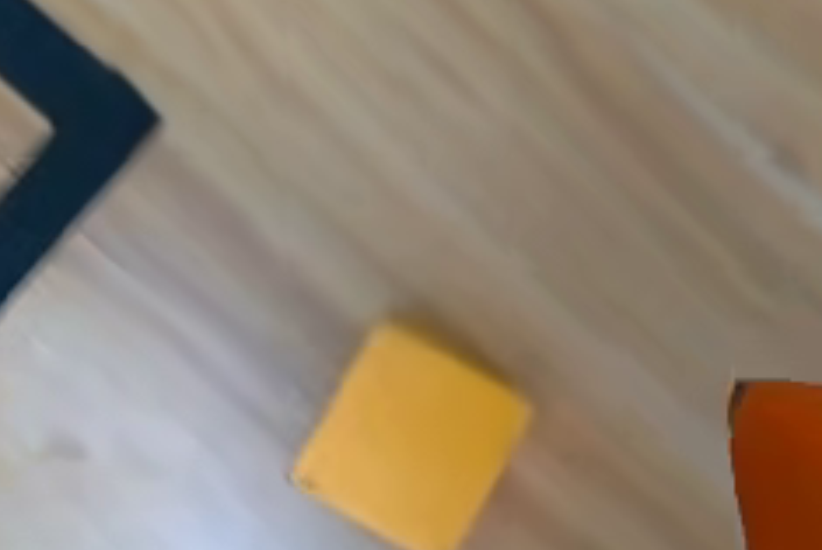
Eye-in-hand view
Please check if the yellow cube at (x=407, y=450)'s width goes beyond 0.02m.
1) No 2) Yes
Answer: 2
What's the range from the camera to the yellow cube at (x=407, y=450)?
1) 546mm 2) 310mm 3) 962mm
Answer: 2
